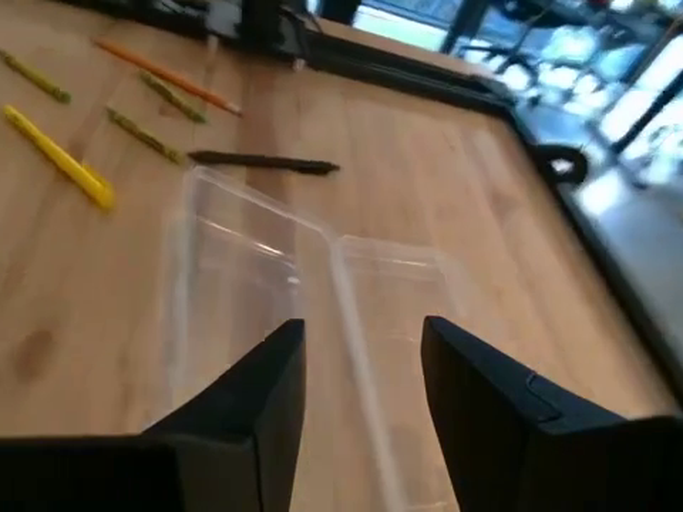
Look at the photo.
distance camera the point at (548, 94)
3.582 meters.
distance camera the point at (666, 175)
3.291 meters.
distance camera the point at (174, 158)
0.397 meters.
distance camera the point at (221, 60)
0.544 meters.
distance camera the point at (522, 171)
0.599 meters.
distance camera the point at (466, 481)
0.082 meters.
